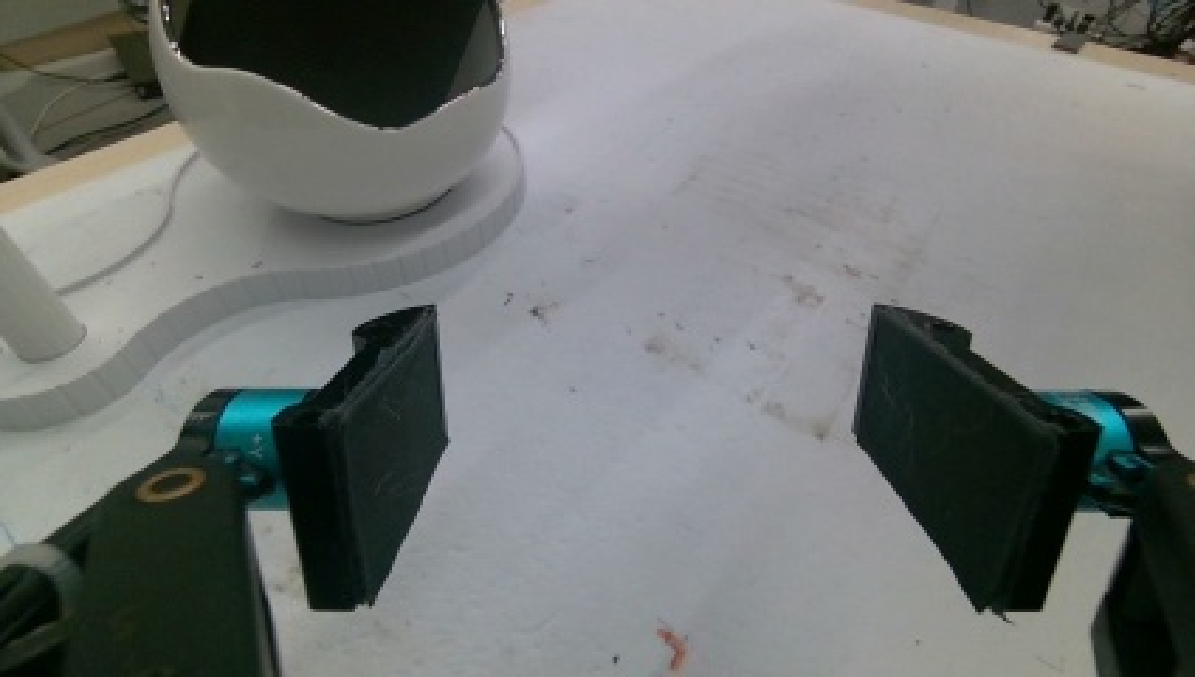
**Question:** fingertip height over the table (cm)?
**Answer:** About 8.9 cm.

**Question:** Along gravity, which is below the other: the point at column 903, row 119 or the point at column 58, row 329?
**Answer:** The point at column 903, row 119.

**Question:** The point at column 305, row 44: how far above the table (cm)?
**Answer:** About 8.4 cm.

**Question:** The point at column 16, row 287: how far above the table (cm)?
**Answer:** About 4.0 cm.

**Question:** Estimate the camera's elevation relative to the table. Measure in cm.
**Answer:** About 17.6 cm.

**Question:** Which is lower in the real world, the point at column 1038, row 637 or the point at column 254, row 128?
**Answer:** The point at column 1038, row 637.

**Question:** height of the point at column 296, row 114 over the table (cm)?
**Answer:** About 7.6 cm.

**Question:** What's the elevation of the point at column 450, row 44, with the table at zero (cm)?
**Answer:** About 7.8 cm.

